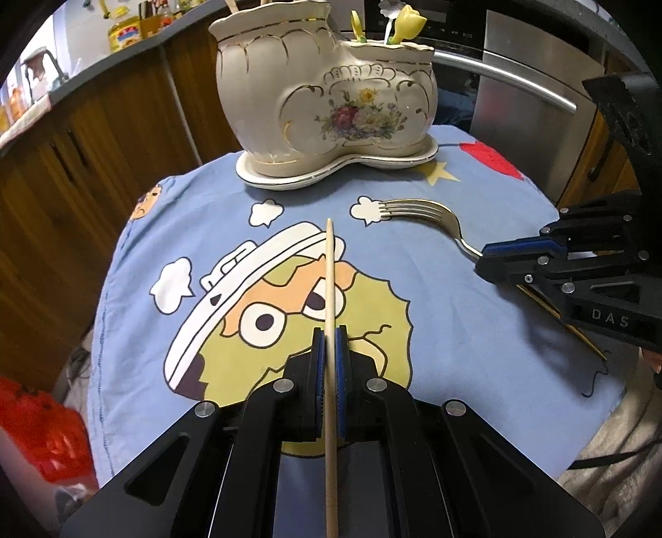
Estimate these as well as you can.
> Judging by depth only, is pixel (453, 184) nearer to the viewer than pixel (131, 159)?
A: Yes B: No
A
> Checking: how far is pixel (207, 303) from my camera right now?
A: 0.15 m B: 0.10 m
A
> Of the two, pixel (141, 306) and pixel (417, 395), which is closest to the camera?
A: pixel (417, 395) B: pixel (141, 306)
A
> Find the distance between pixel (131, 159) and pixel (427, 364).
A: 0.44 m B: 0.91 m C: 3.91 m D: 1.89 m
B
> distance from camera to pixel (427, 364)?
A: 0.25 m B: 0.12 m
B
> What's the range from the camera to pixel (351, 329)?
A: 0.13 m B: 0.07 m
A
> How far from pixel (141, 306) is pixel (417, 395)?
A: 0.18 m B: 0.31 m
A
